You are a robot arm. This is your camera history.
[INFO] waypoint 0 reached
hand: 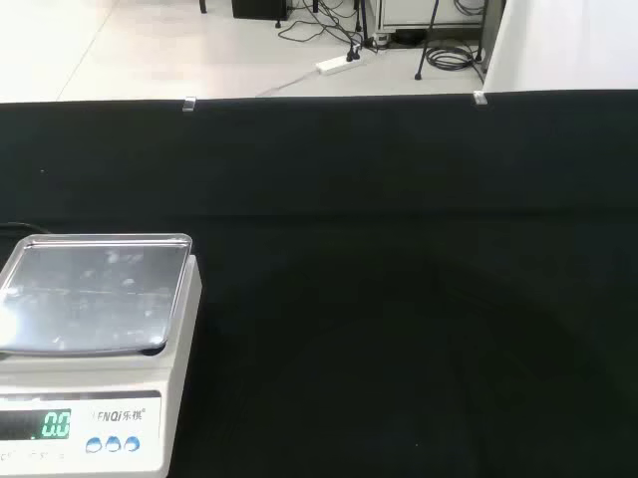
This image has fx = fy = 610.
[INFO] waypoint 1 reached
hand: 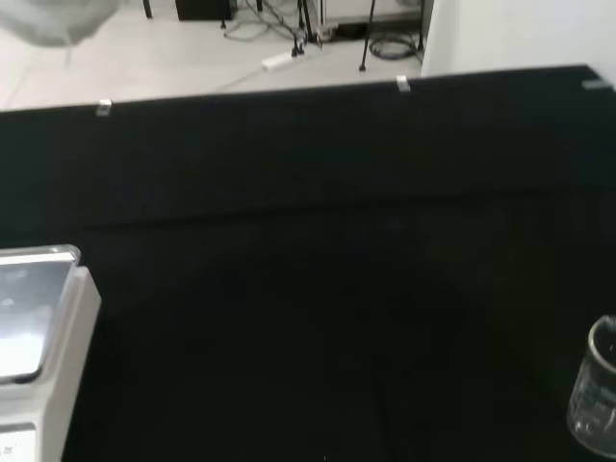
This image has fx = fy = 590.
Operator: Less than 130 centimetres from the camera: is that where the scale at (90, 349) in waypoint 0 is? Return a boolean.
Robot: true
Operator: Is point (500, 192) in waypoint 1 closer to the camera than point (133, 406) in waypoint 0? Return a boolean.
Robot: false
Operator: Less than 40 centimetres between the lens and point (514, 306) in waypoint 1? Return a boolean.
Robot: false
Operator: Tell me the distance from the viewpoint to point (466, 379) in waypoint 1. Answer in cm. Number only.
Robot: 55.0
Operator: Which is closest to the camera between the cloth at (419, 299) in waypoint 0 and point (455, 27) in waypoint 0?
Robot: cloth at (419, 299) in waypoint 0
